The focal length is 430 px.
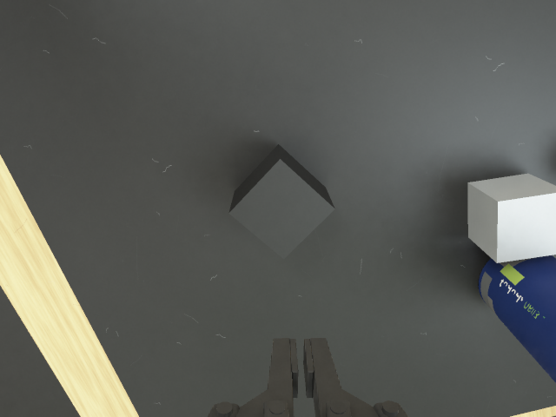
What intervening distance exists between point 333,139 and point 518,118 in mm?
115

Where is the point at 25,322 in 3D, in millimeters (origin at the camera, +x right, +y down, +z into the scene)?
(-181, 82, 308)

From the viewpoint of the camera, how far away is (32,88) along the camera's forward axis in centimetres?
25.4

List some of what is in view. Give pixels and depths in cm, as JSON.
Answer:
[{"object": "cube", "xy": [512, 217], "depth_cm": 24.5}]

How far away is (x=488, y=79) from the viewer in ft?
0.845

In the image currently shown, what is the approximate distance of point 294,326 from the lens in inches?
12.31

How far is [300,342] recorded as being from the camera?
0.317 m

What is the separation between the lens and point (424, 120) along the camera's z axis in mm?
265

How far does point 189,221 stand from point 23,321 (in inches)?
5.72

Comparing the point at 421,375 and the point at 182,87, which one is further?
the point at 421,375

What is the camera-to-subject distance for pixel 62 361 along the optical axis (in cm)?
32.0

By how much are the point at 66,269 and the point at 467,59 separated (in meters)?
0.291

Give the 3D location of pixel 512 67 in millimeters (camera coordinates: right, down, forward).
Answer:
(140, -84, 255)

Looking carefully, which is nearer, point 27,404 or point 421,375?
point 421,375

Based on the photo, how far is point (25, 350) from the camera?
1.393 metres

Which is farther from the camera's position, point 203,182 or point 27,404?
point 27,404

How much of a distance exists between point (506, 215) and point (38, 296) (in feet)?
1.013

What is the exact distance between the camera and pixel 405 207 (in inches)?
11.17
